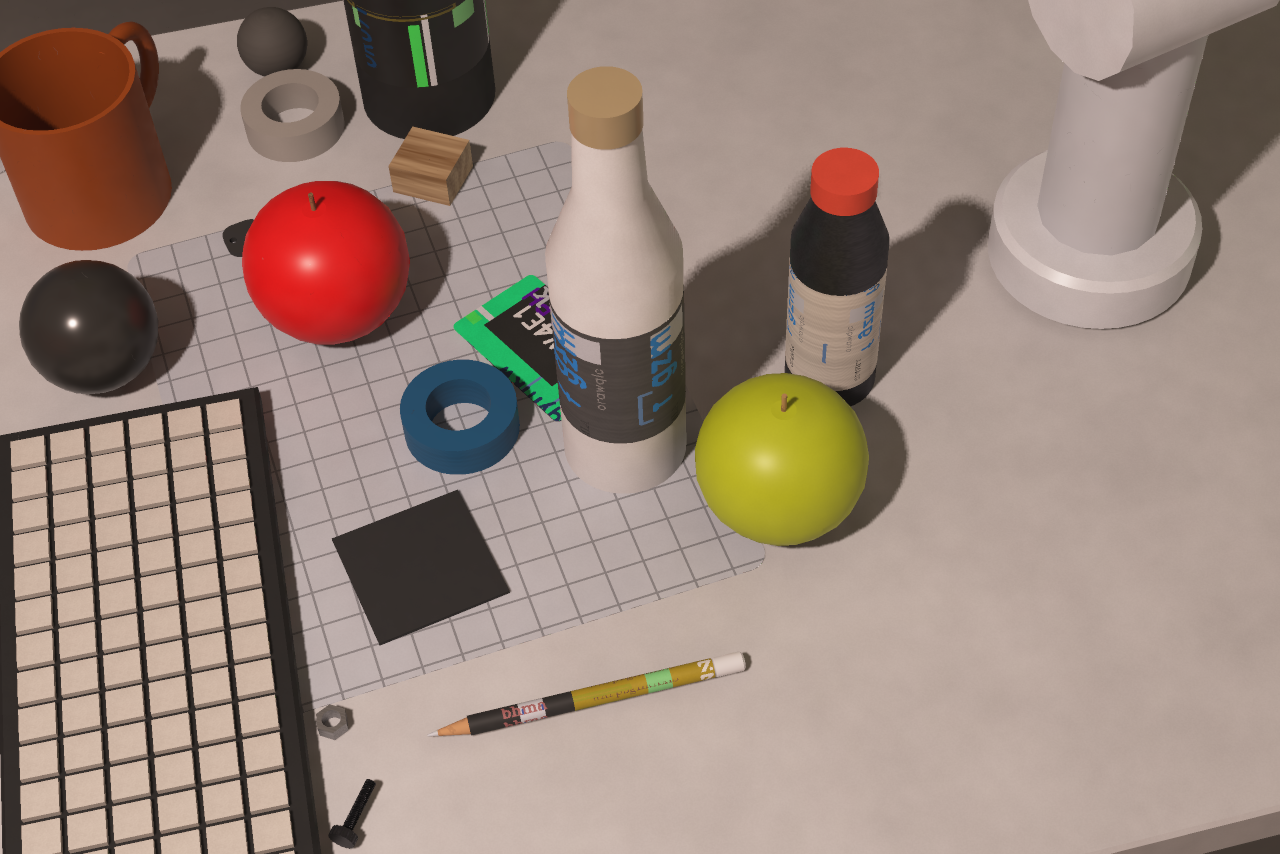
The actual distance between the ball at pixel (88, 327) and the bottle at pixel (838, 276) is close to 35.9 cm.
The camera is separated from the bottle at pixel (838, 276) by 87.9 cm.
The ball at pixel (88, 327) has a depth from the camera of 92.7 cm.
